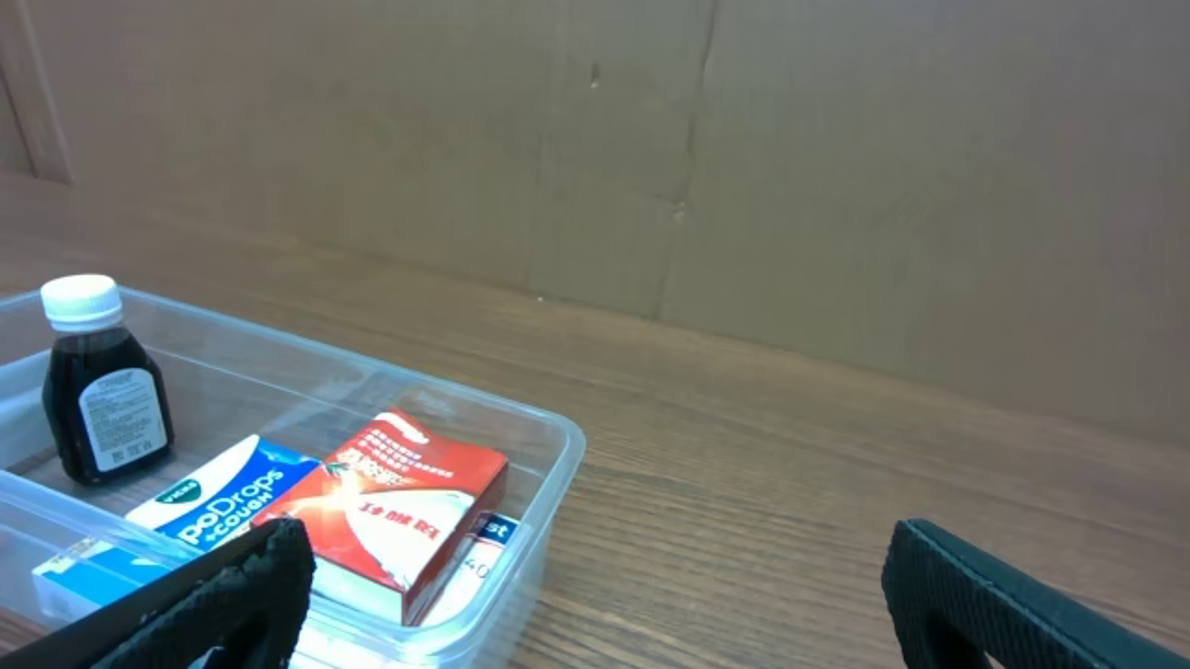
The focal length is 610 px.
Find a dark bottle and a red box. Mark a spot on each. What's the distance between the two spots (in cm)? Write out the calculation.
Dark bottle: pixel (105, 389), depth ≈ 31.7 cm
Red box: pixel (391, 502), depth ≈ 25.2 cm
Difference in the image plane ≈ 17.9 cm
Depth difference = 31.7 - 25.2 = 6.5 cm
Total distance = √(difference in the image plane² + depth difference²) = √(17.9² + 6.5²) = 19.0 cm
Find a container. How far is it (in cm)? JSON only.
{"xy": [257, 381], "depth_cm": 33.7}
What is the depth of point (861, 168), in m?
0.54
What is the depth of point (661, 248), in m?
0.62
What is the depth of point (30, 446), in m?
0.33
